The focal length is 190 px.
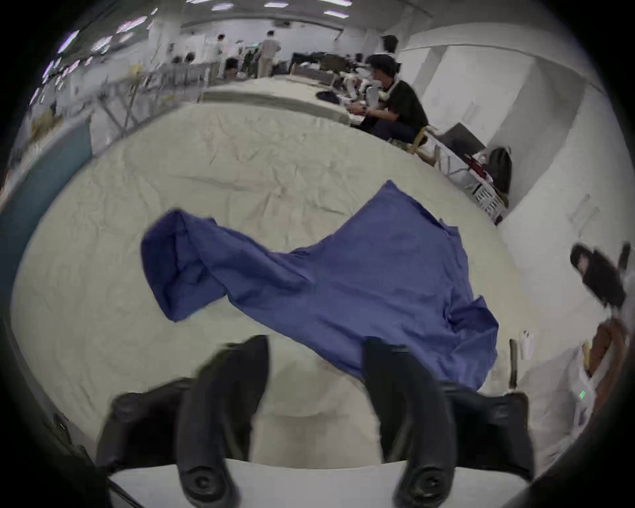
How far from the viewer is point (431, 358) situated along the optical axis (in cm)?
22.8

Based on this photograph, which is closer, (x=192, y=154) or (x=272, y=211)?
(x=272, y=211)

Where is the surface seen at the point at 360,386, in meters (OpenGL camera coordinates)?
(0.051, -0.157, -0.187)

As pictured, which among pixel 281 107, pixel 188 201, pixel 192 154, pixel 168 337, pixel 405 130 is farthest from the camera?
pixel 405 130

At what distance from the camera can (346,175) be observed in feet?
1.467

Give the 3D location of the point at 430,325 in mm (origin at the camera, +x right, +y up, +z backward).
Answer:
(183, -115, -258)

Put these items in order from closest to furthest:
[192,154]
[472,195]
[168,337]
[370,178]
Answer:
1. [168,337]
2. [192,154]
3. [370,178]
4. [472,195]

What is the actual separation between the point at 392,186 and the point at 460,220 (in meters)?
0.332

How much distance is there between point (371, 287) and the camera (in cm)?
27.2

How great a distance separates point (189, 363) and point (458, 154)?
5.013 ft

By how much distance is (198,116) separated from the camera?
0.480 metres

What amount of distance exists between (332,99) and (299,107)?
487mm

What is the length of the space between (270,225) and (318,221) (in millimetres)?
84

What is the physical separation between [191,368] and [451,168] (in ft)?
6.196

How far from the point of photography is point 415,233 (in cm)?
39.2

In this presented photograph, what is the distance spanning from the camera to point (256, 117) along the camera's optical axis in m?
0.558

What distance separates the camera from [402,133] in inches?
48.78

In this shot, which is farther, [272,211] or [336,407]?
[272,211]

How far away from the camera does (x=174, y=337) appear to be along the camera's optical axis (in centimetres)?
15.5

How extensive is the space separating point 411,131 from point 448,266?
1431 millimetres

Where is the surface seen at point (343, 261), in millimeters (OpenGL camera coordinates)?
(38, -10, -281)

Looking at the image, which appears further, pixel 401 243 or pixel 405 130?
pixel 405 130

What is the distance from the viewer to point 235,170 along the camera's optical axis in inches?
13.28
